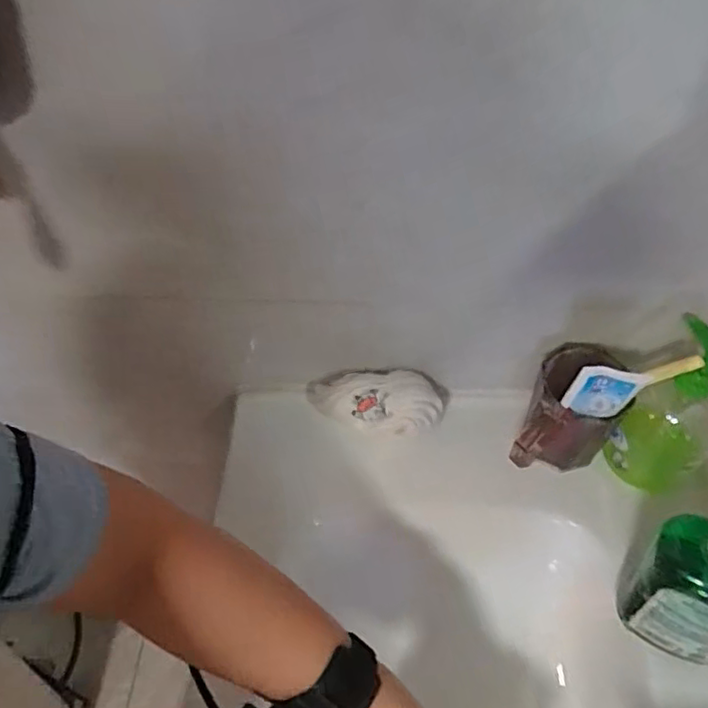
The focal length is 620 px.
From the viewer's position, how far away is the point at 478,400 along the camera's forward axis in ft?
2.120

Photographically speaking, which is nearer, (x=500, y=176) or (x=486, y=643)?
(x=500, y=176)

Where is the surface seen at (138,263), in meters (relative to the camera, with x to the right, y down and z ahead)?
(-0.180, -0.075, 0.521)

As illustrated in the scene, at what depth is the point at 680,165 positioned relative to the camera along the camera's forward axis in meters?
0.439

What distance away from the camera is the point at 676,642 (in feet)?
1.540

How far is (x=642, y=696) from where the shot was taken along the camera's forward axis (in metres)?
0.478

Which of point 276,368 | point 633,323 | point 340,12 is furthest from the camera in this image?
point 276,368

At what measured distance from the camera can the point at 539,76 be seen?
1.318 feet

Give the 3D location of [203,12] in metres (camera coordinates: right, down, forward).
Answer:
(-0.092, -0.208, 0.381)

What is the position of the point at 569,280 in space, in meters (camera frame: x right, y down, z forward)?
(0.184, -0.063, 0.533)

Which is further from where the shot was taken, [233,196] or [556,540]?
[556,540]

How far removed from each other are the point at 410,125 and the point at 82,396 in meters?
0.433

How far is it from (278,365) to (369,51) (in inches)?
12.43

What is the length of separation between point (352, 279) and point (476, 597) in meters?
0.325

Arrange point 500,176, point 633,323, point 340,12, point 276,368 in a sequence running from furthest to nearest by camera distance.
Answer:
point 276,368 → point 633,323 → point 500,176 → point 340,12

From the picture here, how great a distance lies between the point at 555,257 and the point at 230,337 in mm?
301

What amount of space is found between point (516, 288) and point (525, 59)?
0.657 feet

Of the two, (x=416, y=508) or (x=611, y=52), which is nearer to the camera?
(x=611, y=52)

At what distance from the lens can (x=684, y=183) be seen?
45.1 centimetres

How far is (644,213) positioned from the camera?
475mm

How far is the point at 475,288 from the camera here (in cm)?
54.4

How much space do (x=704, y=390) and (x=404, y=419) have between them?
25.1 cm

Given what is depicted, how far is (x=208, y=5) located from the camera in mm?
373
